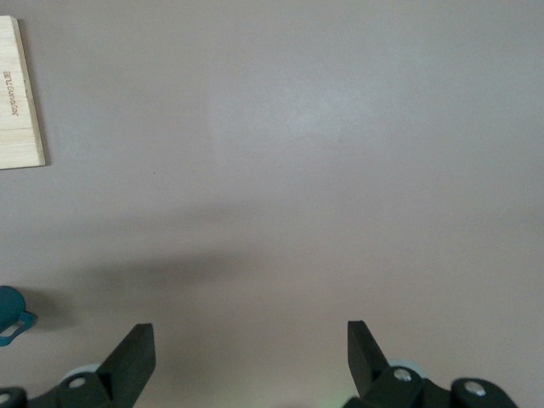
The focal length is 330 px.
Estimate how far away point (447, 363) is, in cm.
66.4
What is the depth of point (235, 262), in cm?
61.4
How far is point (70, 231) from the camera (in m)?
0.592
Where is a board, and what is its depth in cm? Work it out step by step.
Position in the image: (21, 150)
Opposite edges: (22, 45), (22, 167)
Span in the image = 167 - 45 = 122 px
Real span ≈ 19.9 cm
Depth = focal length × real span / span in the image = 330 × 19.9 / 122 = 53.8 cm
